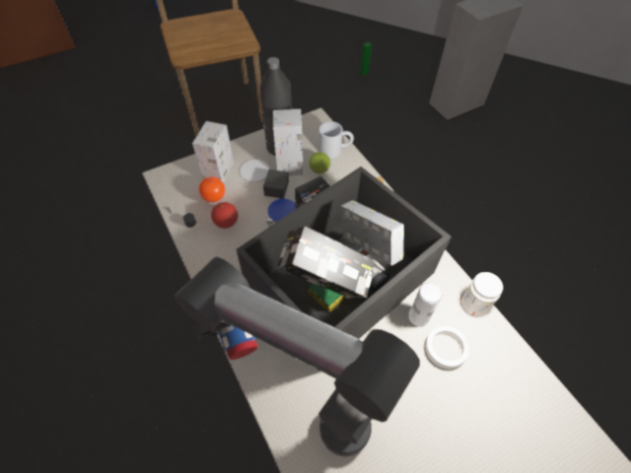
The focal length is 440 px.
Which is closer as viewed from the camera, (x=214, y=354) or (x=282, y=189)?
(x=282, y=189)

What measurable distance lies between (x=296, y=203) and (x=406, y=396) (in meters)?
0.563

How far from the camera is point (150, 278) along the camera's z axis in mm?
1961

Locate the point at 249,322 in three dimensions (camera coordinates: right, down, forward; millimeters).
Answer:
(-98, 129, 659)

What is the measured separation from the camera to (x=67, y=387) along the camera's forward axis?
1.684 meters

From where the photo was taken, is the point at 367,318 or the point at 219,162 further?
the point at 219,162

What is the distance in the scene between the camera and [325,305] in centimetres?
108.3

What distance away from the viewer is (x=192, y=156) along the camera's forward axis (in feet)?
4.617

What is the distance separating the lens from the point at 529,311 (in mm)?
1885

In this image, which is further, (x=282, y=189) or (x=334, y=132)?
(x=334, y=132)

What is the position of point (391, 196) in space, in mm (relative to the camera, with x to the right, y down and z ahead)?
(191, -100, 1102)

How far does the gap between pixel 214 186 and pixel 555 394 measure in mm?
997

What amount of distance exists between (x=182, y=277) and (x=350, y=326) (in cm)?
123.3

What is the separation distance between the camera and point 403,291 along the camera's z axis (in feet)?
3.459

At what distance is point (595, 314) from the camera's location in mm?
1880

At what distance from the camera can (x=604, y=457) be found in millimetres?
918

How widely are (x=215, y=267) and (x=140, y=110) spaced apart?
2232 millimetres

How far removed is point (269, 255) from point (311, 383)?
0.322 meters

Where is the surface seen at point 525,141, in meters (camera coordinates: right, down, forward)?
(1.183, -0.537, 2.489)

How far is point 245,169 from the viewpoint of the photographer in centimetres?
137.0

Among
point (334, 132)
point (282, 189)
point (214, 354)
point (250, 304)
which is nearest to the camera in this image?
point (250, 304)

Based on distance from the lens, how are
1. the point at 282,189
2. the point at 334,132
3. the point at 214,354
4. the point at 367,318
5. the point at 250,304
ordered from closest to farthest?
the point at 250,304 → the point at 367,318 → the point at 282,189 → the point at 334,132 → the point at 214,354

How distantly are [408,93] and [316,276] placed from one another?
2.137 metres
